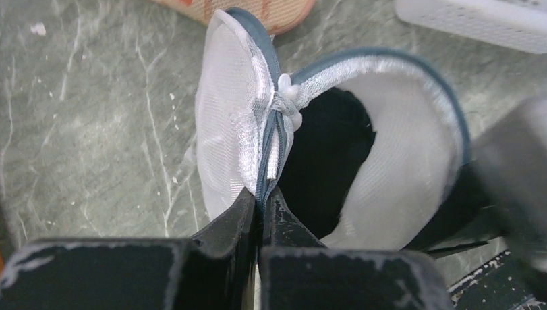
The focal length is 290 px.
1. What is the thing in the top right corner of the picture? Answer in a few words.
A white item with small holes
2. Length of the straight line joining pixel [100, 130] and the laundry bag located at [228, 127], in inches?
8.1 in.
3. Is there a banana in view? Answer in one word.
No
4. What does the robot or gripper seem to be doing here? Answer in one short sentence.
It seems to be handling a white mesh bag by its grey-trimmed edge.
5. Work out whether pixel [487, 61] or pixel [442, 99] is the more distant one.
Pixel [487, 61].
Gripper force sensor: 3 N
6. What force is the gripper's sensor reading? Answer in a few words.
3 N
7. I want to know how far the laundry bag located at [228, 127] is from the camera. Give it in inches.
5.4 in.
